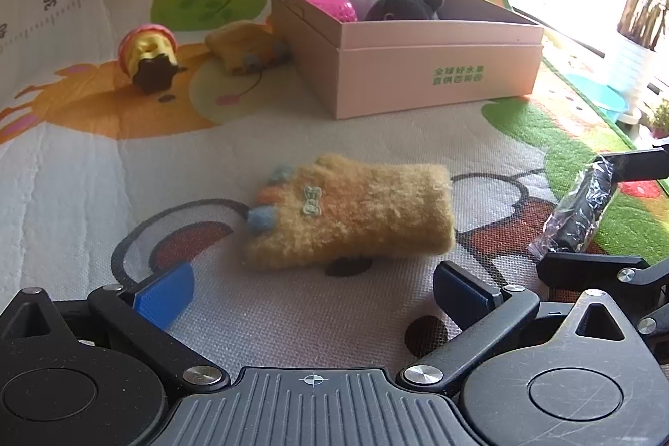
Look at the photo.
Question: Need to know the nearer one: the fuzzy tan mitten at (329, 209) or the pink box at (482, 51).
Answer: the fuzzy tan mitten

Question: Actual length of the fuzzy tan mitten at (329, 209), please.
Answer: 8.8 cm

